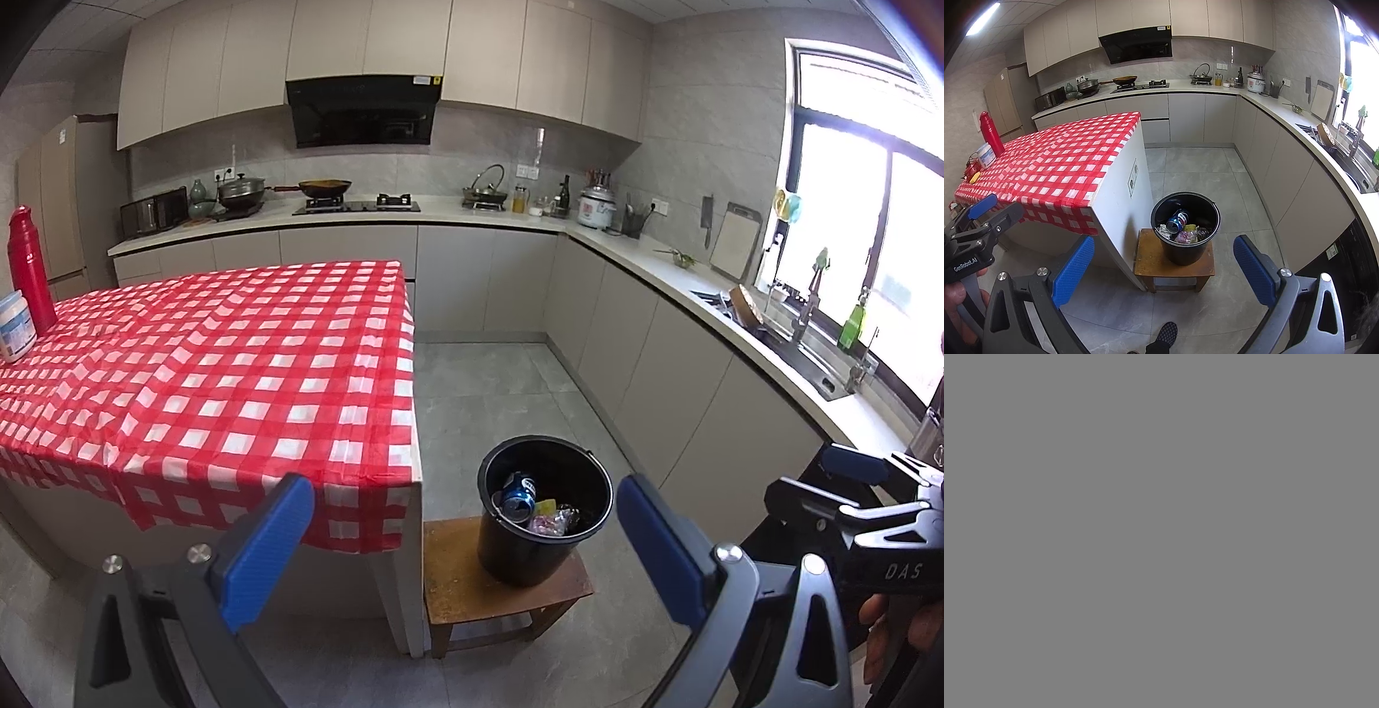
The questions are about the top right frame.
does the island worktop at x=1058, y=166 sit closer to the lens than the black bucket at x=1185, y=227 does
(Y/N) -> Y
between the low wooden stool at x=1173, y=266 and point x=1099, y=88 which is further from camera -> point x=1099, y=88
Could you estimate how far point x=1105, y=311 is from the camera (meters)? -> 0.85
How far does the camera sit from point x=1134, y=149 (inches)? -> 30
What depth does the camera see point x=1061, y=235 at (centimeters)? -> 77
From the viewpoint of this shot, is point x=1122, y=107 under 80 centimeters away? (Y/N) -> N
